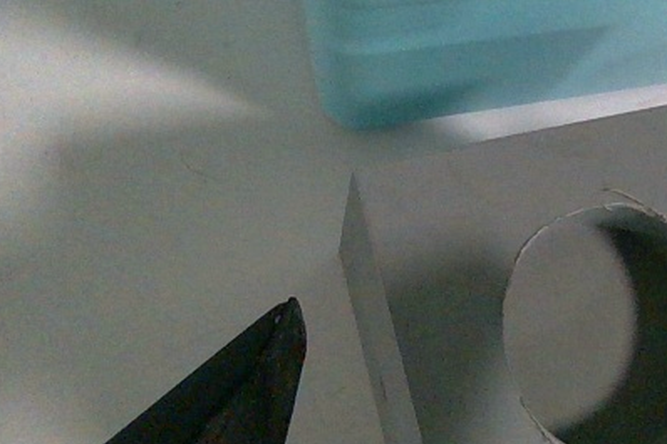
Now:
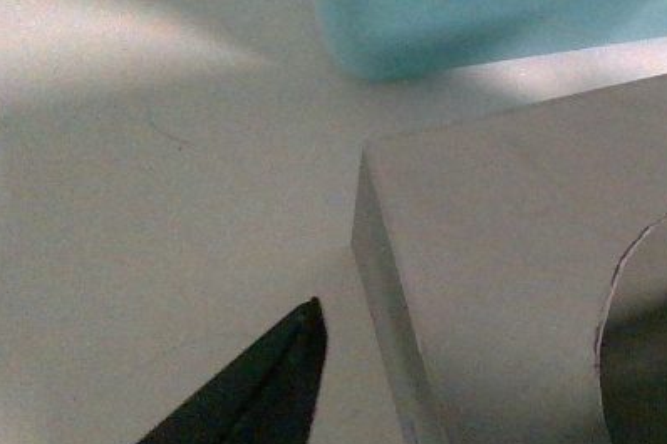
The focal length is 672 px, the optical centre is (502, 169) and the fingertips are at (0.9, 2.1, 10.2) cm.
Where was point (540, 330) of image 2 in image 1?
[464, 298]
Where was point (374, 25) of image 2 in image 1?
[361, 90]
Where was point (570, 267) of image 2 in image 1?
[486, 255]
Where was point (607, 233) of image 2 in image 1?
[513, 232]
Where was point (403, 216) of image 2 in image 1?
[375, 226]
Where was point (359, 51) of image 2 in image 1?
[349, 108]
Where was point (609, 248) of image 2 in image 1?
[514, 242]
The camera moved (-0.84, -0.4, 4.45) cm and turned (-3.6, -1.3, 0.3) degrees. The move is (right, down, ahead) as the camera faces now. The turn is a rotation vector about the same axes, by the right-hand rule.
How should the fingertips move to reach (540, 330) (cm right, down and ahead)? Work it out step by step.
In image 1: (464, 298)
Lens distortion: small
With the camera's turn undone = (464, 298) rotated by (3.6, 1.3, -0.3) degrees = (480, 255)
Disparity in y = 255 - 330 = -75 px
Pixels from centre = 255 - 169 = 86 px
Depth = (focal length · move down - pixels from centre · move ahead) / disparity = (672 · (-0.4) - 86 · 4.45) / (-75) = (-268.8 - 382.7) / (-75) = -651.5 / (-75) = 8.7 cm
Right of the camera = (x - centre x) · depth / focal length = (540 - 502) · 8.7 / 672 = 0.5 cm
Down from the camera = (y - centre y) · depth / focal length = (330 - 169) · 8.7 / 672 = 2.1 cm
From the fingertips = (right, down, depth) - fingertips = (0.5, 2.1, 8.7) - (0.9, 2.1, 10.2) = (-0.4, 0.0, -1.5) cm
Between the fingers? yes
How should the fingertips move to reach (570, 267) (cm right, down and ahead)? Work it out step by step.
In image 1: (486, 255)
Lens distortion: small
With the camera's turn undone = (486, 255) rotated by (3.6, 1.3, -0.3) degrees = (502, 212)
Disparity in x = 502 - 570 = -68 px
Pixels from centre = 502 - 502 = 0 px
Depth = (focal length · move right - pixels from centre · move ahead) / disparity = (672 · (-0.84) - 0 · 4.45) / (-68) = (-564.48 - 0) / (-68) = -564.48 / (-68) = 8.3 cm
Right of the camera = (x - centre x) · depth / focal length = (570 - 502) · 8.3 / 672 = 0.8 cm
Down from the camera = (y - centre y) · depth / focal length = (267 - 169) · 8.3 / 672 = 1.2 cm
From the fingertips = (right, down, depth) - fingertips = (0.8, 1.2, 8.3) - (0.9, 2.1, 10.2) = (-0.1, -0.9, -1.9) cm
Between the fingers? maybe
